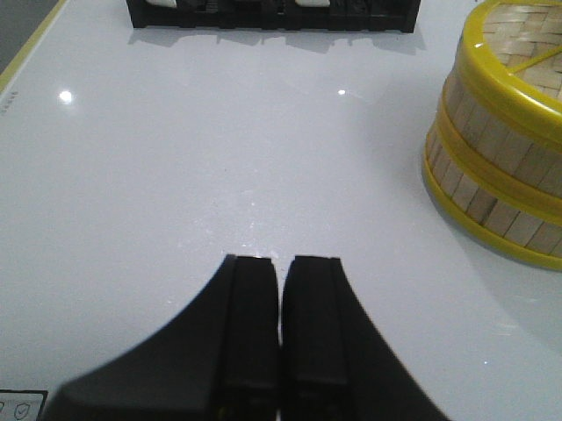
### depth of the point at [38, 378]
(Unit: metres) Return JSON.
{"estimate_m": 0.301}

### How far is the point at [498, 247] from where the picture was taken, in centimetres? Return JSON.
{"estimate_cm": 37.3}

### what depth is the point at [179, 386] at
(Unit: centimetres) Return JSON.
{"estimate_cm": 6.5}

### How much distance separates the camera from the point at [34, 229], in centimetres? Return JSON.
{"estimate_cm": 38.7}

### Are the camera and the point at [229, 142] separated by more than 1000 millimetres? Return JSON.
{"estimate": false}

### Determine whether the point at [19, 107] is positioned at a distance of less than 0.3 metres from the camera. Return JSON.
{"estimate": false}

